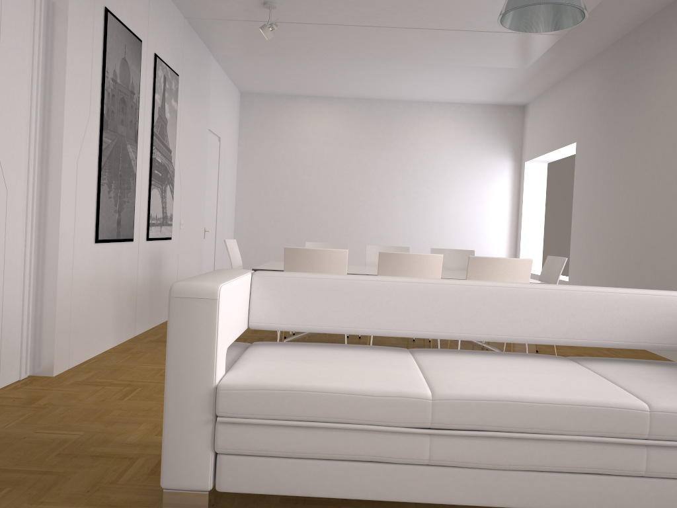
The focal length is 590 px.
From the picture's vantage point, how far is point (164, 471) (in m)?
2.05

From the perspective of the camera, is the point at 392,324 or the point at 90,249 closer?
the point at 392,324

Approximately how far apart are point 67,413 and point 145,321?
254 centimetres

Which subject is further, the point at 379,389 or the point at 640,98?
the point at 640,98

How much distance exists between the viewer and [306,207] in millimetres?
10739

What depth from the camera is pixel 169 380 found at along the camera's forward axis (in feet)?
6.72

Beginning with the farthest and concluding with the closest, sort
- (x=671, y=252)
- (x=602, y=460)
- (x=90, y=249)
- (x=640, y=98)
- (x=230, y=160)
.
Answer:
(x=230, y=160)
(x=640, y=98)
(x=671, y=252)
(x=90, y=249)
(x=602, y=460)

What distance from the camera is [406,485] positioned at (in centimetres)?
204

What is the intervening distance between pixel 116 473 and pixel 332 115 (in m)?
8.92

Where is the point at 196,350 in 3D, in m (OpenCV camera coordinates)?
(-0.49, 0.38, 2.04)

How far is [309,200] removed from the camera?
10.7m

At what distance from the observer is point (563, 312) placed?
2.65m

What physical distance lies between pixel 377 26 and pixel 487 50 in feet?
4.93

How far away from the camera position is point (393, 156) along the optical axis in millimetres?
10707

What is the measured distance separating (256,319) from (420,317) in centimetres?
74

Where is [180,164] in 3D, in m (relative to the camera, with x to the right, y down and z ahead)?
(-1.77, -0.87, 6.59)

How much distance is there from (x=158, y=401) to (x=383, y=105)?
8.22m

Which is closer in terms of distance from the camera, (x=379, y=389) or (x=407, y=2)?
(x=379, y=389)

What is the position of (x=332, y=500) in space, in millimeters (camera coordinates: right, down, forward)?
(-22, 1017, 2306)

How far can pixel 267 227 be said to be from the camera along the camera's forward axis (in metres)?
10.8

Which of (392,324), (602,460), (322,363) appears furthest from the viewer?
(392,324)

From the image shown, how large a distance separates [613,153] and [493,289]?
16.9ft

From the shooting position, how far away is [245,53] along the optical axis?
25.2ft
